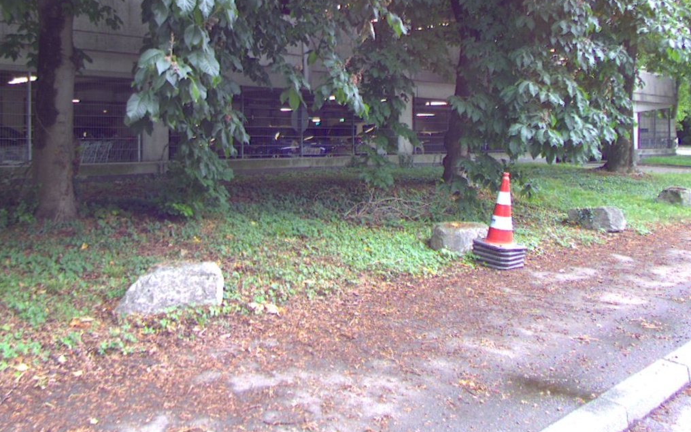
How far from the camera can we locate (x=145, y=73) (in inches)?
142

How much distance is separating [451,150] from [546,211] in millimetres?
2285

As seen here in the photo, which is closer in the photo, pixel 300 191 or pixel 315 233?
pixel 315 233

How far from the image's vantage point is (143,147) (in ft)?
41.1

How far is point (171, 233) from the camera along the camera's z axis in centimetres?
693

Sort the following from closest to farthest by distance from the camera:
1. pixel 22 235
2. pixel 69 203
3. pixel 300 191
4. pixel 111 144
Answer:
pixel 22 235 < pixel 69 203 < pixel 300 191 < pixel 111 144

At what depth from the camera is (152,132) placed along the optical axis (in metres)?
5.87

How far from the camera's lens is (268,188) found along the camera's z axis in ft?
36.5

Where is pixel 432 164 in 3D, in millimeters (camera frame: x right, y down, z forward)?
(2241, -1348, 18479)

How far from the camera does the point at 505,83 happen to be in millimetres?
9106

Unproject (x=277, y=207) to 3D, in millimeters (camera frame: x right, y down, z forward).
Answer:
(-965, -109, 9388)

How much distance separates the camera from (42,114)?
6.59m

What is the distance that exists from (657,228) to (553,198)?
167cm

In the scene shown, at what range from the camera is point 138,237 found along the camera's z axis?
6.55 m

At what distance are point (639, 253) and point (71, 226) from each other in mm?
6409

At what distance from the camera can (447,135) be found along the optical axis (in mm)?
12688

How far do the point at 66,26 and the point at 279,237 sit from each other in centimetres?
314

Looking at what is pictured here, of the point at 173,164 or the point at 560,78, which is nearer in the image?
the point at 173,164

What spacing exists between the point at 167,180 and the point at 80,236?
5.18ft

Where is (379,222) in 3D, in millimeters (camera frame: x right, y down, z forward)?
(409, 71, 9090)

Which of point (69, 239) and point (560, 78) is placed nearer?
point (69, 239)

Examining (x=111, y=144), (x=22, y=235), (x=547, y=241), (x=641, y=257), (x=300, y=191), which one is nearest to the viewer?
(x=22, y=235)

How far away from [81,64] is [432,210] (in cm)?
528
